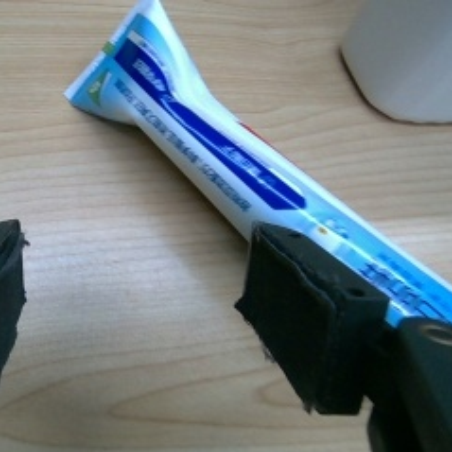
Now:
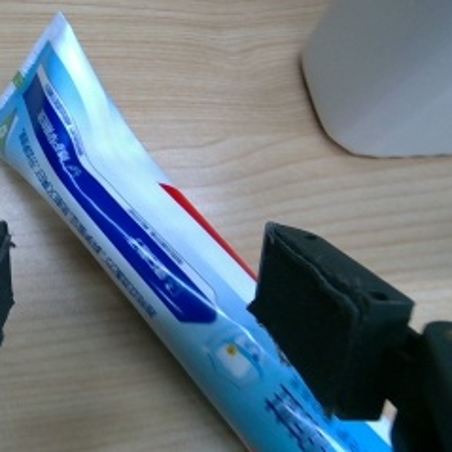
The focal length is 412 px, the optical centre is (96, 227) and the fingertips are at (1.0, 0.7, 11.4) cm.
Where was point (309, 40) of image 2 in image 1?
[345, 34]
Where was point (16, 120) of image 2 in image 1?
[108, 75]
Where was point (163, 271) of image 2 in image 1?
[255, 170]
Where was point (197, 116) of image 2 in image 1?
[255, 90]
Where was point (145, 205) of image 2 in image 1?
[229, 131]
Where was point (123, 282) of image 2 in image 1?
[218, 184]
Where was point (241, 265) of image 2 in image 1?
[316, 181]
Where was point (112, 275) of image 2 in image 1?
[206, 181]
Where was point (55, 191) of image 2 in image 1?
[154, 116]
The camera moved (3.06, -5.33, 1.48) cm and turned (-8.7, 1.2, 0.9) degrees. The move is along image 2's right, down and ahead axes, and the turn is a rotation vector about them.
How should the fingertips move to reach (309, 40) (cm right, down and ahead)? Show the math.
Match in image 1: (345, 34)
Lens distortion: small
With the camera's turn undone = (345, 34) rotated by (8.7, -1.2, -0.9) degrees = (351, -50)
Disparity in y = -50 - 40 = -90 px
Pixels from centre = -50 - 227 = -277 px
Depth = (focal length · move down - pixels from centre · move ahead) / disparity = (412 · (-5.33) - (-277) · 1.48) / (-90) = (-2195.96 - (-409.96)) / (-90) = -1786 / (-90) = 19.8 cm
Right of the camera = (x - centre x) · depth / focal length = (309 - 96) · 19.8 / 412 = 10.2 cm
Down from the camera = (y - centre y) · depth / focal length = (40 - 227) · 19.8 / 412 = -9.0 cm
Offset = (right, down, depth) - fingertips = (10.2, -9.0, 19.8) - (1.0, 0.7, 11.4) = (9.2, -9.7, 8.4) cm
Between the fingers? no
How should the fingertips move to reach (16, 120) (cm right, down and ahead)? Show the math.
Match in image 1: (108, 75)
Lens distortion: small
With the camera's turn undone = (108, 75) rotated by (8.7, -1.2, -0.9) degrees = (97, -1)
Disparity in y = -1 - 120 = -121 px
Pixels from centre = -1 - 227 = -228 px
Depth = (focal length · move down - pixels from centre · move ahead) / disparity = (412 · (-5.33) - (-228) · 1.48) / (-121) = (-2195.96 - (-337.44)) / (-121) = -1858.52 / (-121) = 15.4 cm
Right of the camera = (x - centre x) · depth / focal length = (16 - 96) · 15.4 / 412 = -3.0 cm
Down from the camera = (y - centre y) · depth / focal length = (120 - 227) · 15.4 / 412 = -4.0 cm
Offset = (right, down, depth) - fingertips = (-3.0, -4.0, 15.4) - (1.0, 0.7, 11.4) = (-4.0, -4.7, 4.0) cm
Between the fingers? no
